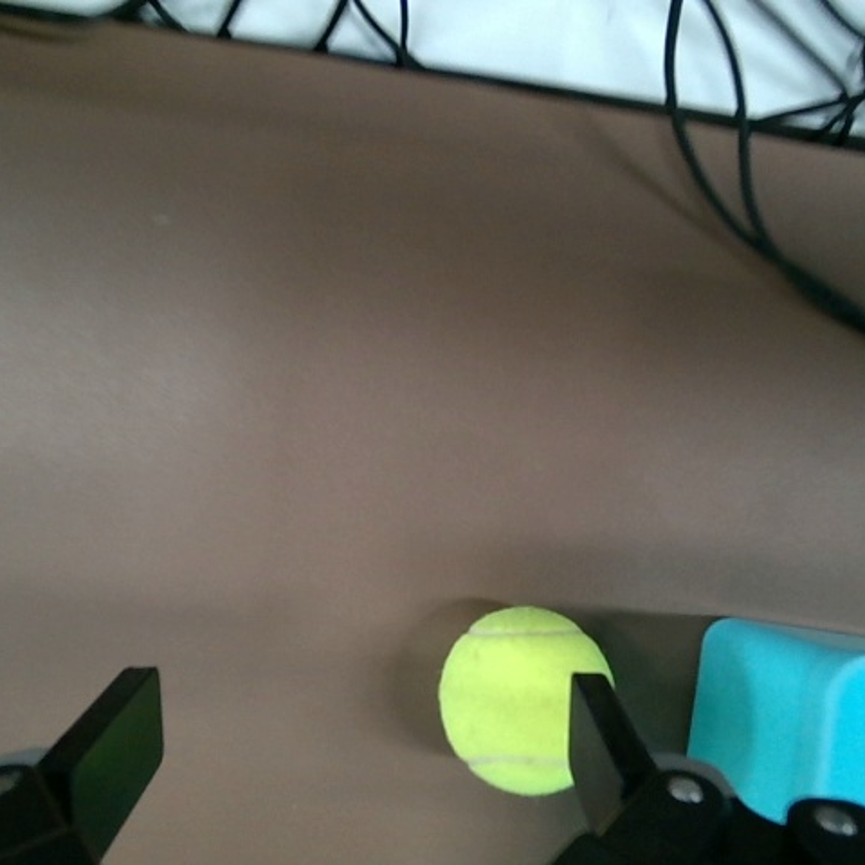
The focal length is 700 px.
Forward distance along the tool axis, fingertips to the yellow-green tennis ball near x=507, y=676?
3.4 inches.
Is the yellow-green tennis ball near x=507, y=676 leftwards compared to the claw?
No.
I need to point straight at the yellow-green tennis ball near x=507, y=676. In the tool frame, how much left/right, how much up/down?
1.8 inches right and 1.5 inches down.
